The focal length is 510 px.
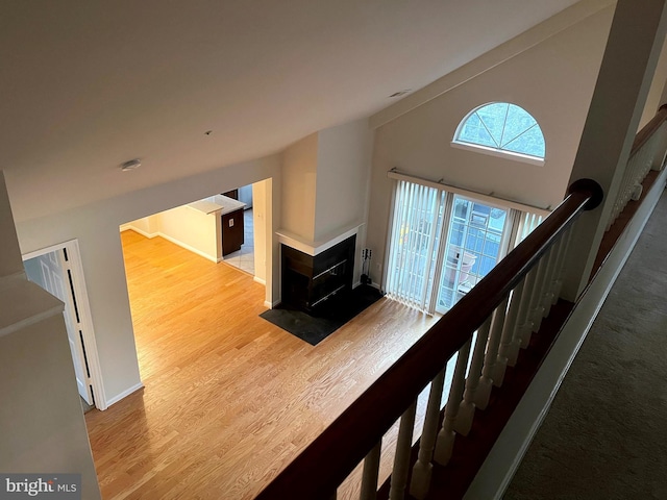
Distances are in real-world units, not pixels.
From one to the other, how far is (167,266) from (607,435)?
7.46 meters

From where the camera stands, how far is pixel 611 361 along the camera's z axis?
2367mm

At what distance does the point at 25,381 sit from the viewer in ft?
9.52

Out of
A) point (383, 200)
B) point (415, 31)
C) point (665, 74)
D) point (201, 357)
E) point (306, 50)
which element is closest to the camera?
point (306, 50)

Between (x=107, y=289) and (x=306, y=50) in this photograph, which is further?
(x=107, y=289)

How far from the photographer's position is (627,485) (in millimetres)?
1731

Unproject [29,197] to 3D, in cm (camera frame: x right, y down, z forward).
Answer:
(-218, -38, 369)

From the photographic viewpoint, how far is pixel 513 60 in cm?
585

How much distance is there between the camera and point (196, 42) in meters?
2.24

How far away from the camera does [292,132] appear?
5.68 m

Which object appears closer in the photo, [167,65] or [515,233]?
[167,65]

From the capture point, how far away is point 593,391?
7.12 feet

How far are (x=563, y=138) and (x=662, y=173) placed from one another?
1.41 metres

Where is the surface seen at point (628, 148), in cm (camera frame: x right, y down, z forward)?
(144, -49, 250)

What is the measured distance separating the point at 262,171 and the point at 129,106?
396 cm

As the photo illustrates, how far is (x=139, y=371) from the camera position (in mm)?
5852

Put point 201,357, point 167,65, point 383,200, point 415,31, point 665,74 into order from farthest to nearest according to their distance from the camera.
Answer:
point 383,200
point 201,357
point 665,74
point 415,31
point 167,65

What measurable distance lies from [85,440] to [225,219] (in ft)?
18.4

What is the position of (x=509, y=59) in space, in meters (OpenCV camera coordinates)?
(2.00, -2.17, 5.86)

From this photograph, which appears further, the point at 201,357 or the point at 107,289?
the point at 201,357

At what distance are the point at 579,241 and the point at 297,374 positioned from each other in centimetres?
426

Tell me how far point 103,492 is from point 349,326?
3598 mm

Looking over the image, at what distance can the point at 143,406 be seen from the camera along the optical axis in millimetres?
5566
